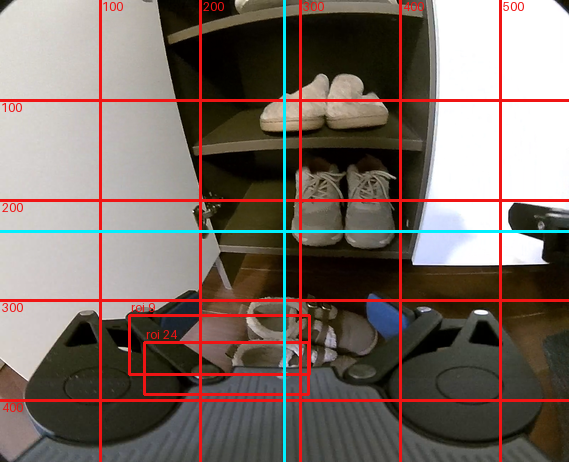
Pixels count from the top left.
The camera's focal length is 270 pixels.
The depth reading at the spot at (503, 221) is 366mm.
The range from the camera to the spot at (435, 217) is 387mm.
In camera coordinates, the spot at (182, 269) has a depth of 409mm.
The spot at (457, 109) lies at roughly 274mm from the camera.
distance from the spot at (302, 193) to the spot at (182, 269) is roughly 255mm
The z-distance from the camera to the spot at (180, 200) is 398mm.
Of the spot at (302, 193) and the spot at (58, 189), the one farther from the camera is the spot at (302, 193).
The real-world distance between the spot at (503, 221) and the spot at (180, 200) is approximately 569mm.
